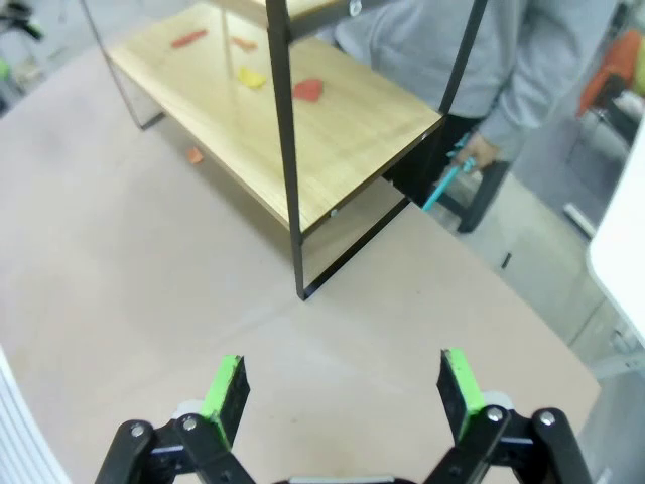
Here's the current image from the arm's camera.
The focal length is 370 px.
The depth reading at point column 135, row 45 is 15.4 inches.
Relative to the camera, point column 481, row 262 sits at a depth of 17.8 inches.
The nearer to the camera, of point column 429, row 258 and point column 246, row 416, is point column 246, row 416.
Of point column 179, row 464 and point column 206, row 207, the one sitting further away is point column 206, row 207.
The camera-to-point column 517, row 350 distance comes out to 15.9 inches.
